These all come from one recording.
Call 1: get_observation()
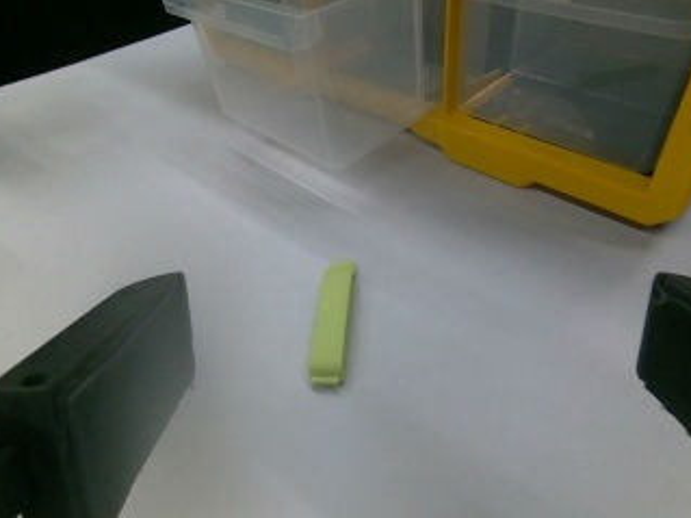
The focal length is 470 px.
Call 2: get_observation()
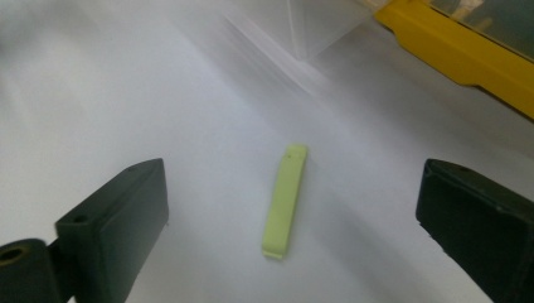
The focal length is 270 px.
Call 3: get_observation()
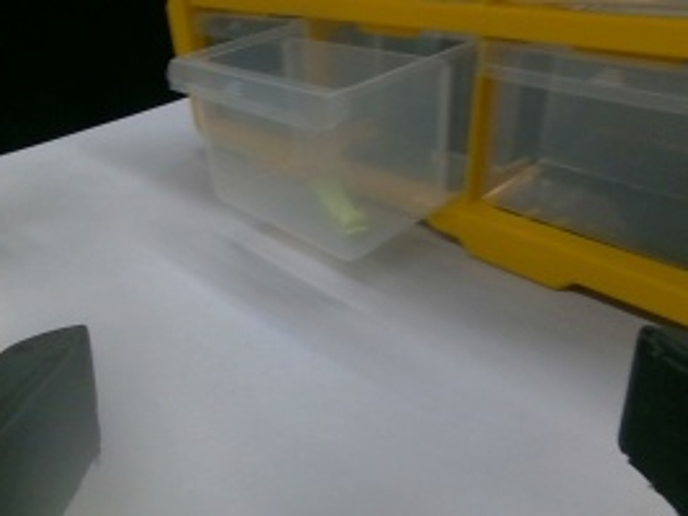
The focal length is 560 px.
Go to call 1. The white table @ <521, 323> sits 8 inches from the camera.
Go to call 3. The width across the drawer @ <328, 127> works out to 5 inches.
